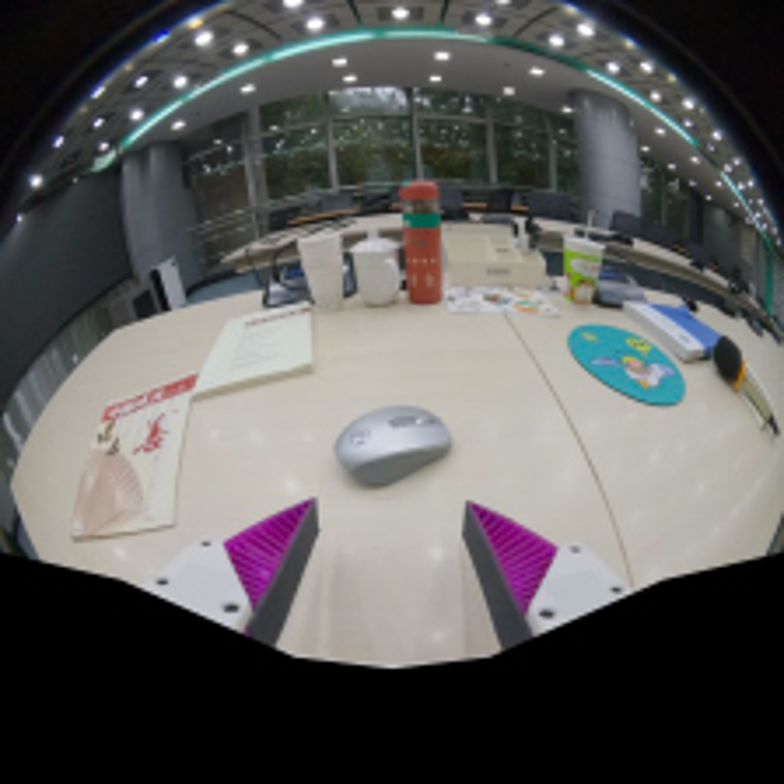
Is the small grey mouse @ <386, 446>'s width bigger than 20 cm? no
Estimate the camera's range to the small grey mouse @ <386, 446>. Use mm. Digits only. 237
